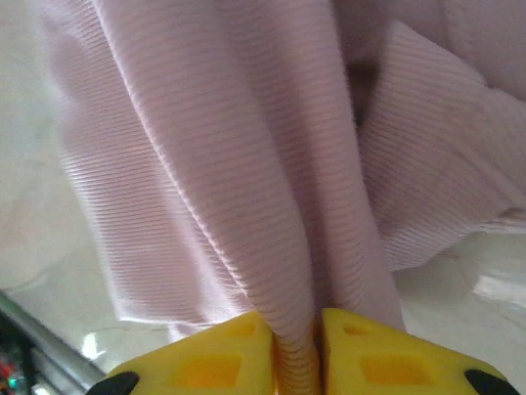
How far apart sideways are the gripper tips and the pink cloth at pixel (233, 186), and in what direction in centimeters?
left 1.3
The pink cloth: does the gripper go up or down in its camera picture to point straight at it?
up
